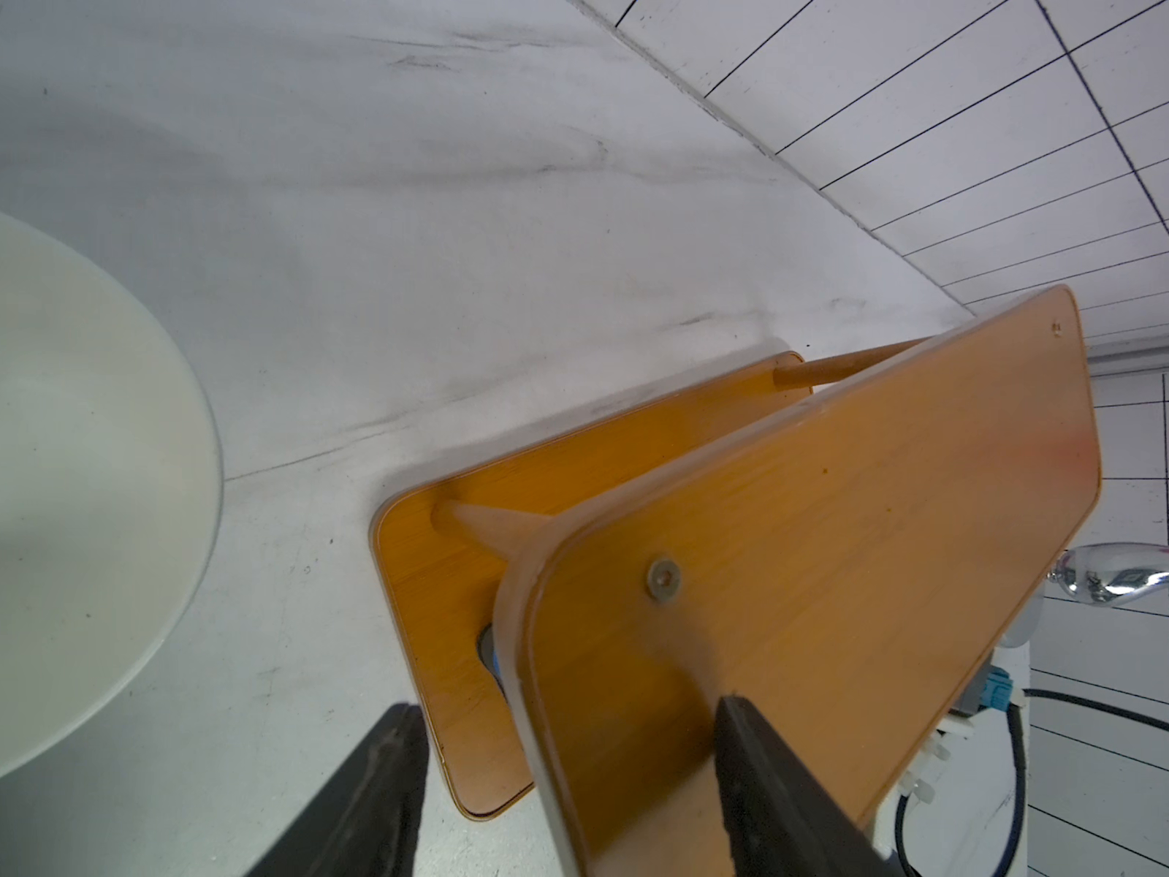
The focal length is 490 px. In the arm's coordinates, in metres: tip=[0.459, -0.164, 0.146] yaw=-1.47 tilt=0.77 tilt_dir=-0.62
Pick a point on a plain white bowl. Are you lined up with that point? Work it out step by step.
Plain white bowl: at (28, 452)
Going straight down, the gripper lands at: (394, 600)
Error right in the picture: about -0.108 m
Error up in the picture: about 0.053 m
Picture right, in the arm's axes = (cos(yaw), sin(yaw)) = (cos(-1.47), sin(-1.47)) = (0.101, -0.995)
Picture up, in the arm's axes = (-sin(yaw), cos(yaw)) = (0.995, 0.101)
Move = error right * picture right + error up * picture up = -0.108 * (0.101, -0.995) + 0.053 * (0.995, 0.101) = (0.042, 0.113) m
New position = tip + move = (0.459, -0.164) + (0.042, 0.113) = (0.501, -0.051) m
Length of the move = sqrt(0.042^2 + 0.113^2) = 0.121 m
Lined up (within 0.02 m)? 0.121 >= 0.02, so no
